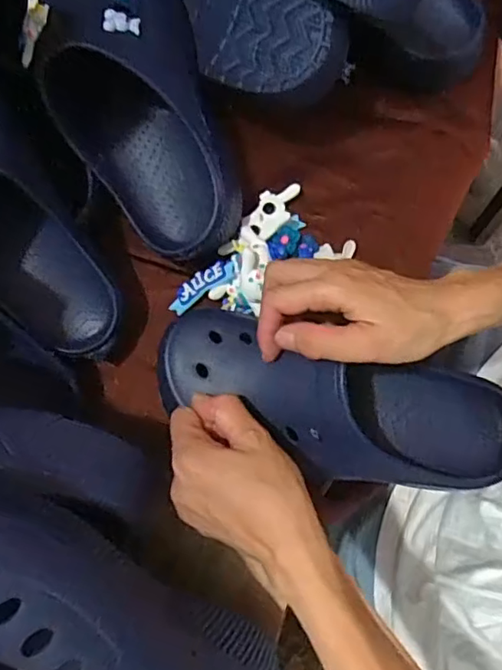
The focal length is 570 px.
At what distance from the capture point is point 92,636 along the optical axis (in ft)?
0.870

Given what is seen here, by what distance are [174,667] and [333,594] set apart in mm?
87

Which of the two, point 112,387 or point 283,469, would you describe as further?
point 112,387

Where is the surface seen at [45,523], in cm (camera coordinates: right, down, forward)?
(-9.9, 9.0, 28.1)

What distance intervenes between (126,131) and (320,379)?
25.8cm

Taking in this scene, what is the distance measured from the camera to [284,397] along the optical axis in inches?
15.03

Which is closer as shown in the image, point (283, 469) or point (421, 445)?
point (283, 469)

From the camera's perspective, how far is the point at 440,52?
479mm

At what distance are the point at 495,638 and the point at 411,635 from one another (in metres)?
0.092

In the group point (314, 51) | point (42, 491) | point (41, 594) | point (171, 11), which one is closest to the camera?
point (41, 594)

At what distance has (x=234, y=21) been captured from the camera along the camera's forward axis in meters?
0.428

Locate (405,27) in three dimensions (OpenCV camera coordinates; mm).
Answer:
(130, -257, 461)

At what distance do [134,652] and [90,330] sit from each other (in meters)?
0.243

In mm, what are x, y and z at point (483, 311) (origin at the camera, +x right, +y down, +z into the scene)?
(142, -14, 343)

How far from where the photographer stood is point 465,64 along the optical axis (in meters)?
0.487

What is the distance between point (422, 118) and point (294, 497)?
36.0 centimetres

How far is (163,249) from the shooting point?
0.446 m

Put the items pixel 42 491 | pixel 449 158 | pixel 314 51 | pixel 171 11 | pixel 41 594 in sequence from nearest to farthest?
1. pixel 41 594
2. pixel 42 491
3. pixel 314 51
4. pixel 171 11
5. pixel 449 158

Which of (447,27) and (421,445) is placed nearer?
(421,445)

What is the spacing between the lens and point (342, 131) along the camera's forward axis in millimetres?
494

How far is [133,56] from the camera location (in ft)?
1.301

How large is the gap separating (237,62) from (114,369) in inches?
10.20

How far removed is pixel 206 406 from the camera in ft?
1.211
